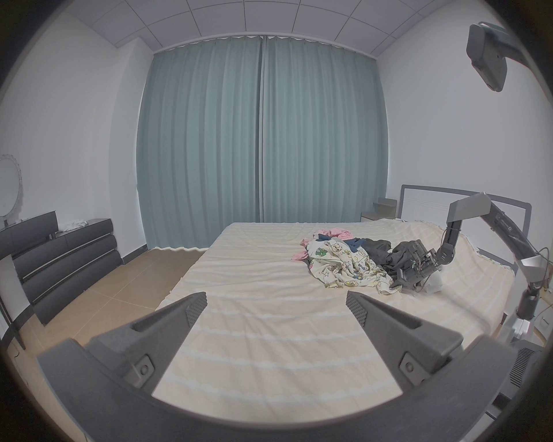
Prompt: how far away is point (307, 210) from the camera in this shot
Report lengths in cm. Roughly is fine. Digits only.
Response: 172

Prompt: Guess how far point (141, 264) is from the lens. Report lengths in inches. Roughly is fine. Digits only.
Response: 50

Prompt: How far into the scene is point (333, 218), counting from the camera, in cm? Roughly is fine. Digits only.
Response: 177

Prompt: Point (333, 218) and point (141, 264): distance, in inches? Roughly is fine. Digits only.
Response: 93

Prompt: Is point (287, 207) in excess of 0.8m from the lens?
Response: yep

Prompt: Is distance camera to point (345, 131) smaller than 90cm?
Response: nope

